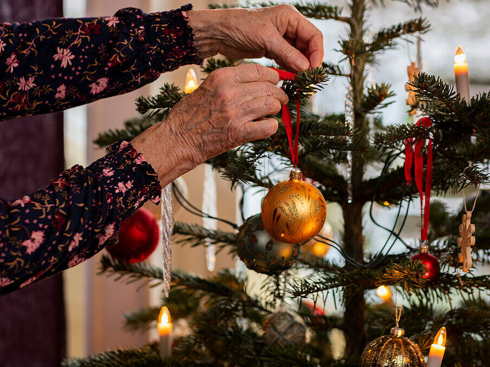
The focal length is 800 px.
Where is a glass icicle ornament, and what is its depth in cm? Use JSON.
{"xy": [166, 234], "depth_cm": 99.7}
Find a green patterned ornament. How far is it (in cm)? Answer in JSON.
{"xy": [263, 248], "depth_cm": 94.9}
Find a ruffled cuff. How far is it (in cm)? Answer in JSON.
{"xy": [127, 178], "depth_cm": 80.3}
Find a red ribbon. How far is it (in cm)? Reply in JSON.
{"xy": [418, 172], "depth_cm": 90.1}
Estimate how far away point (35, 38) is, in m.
0.958
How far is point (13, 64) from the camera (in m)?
0.948
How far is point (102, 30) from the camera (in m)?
0.951
